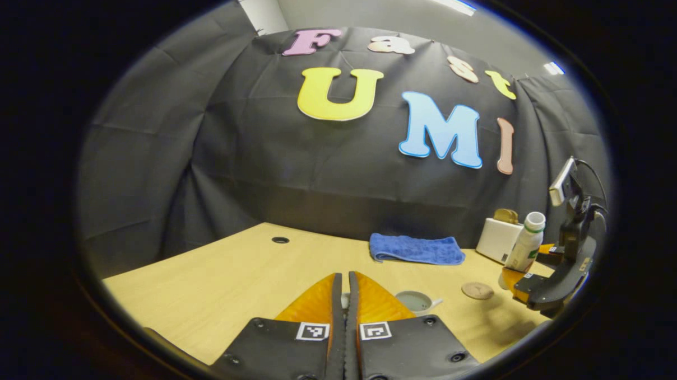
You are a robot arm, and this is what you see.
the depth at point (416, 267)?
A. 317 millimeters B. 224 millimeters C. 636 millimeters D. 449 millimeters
D
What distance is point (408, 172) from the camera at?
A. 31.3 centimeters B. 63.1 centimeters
B
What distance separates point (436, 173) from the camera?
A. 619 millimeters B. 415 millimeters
A
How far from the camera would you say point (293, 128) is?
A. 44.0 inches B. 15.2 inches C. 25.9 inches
C
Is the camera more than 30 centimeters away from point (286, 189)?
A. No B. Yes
B
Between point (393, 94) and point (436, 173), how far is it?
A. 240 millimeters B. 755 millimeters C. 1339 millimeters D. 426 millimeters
D
